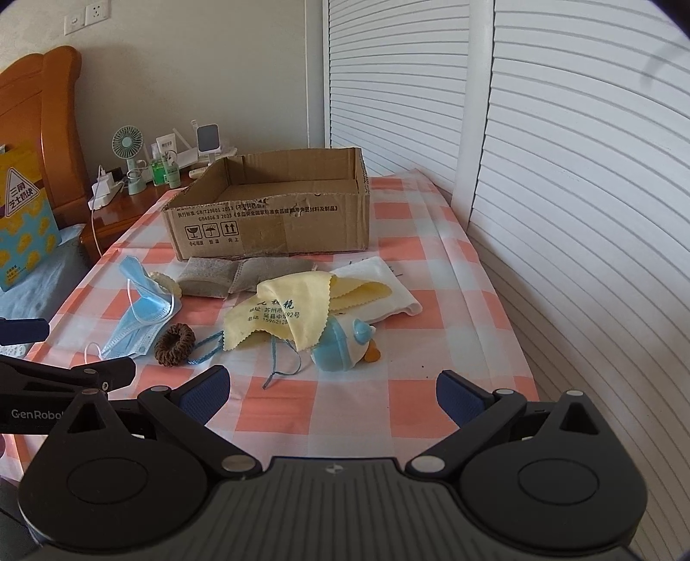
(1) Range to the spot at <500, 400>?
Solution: 81 millimeters
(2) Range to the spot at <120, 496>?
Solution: 39 millimeters
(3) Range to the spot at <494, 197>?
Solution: 422 millimeters
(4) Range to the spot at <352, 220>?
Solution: 356 millimeters
